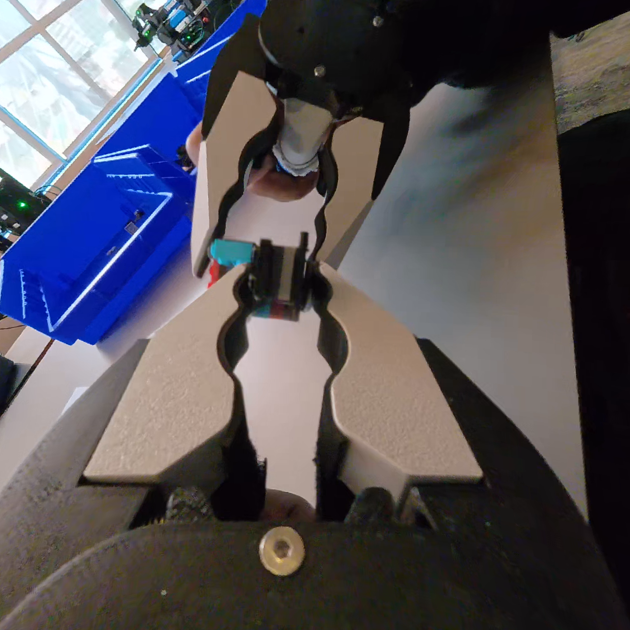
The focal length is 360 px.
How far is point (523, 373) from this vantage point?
167 millimetres

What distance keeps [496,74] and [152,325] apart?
375 millimetres

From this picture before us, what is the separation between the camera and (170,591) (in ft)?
0.151

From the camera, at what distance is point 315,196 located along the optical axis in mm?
337

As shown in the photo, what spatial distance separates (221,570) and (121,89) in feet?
12.769

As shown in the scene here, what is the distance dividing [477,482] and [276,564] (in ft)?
0.120

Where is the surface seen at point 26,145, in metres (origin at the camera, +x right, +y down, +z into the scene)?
(-2.034, -1.198, 2.338)

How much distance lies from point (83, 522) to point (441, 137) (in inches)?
12.46

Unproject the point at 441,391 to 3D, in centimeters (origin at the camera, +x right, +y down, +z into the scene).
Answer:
(2.7, 1.6, 8.3)

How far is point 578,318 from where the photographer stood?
0.755ft

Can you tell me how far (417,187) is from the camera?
0.883ft

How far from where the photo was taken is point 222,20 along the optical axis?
192.2cm

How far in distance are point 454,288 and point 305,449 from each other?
0.119m

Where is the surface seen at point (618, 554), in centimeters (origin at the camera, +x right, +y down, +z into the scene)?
(13.1, 10.4, 17.6)

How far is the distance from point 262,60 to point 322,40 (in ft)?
0.102

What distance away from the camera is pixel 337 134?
0.179m

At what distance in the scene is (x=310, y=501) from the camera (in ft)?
0.595

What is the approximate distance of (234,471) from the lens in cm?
20.0
